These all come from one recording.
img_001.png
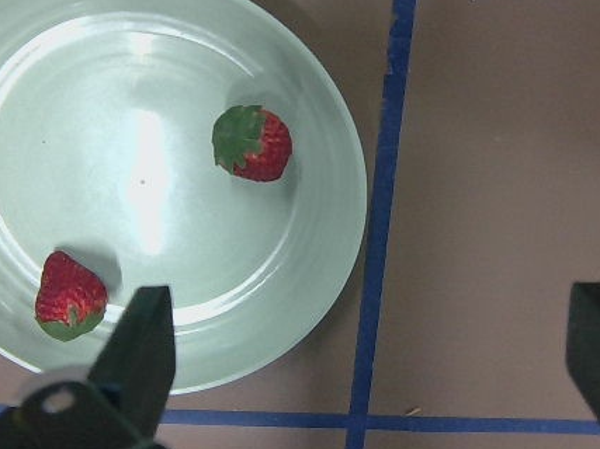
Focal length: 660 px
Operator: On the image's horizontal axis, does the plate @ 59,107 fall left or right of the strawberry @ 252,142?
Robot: Left.
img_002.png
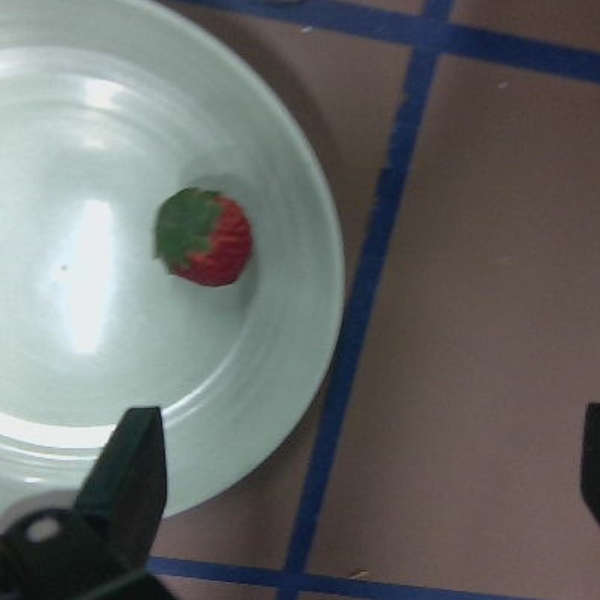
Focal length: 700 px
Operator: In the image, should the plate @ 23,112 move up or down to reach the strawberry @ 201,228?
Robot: Down.
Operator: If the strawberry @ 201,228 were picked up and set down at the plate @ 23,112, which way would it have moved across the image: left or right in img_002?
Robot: Left.
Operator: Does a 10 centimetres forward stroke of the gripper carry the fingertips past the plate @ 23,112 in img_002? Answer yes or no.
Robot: Yes.
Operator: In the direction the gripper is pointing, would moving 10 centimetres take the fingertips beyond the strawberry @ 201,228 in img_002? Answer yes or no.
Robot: Yes.
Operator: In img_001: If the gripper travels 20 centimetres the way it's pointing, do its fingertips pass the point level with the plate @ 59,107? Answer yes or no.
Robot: Yes.
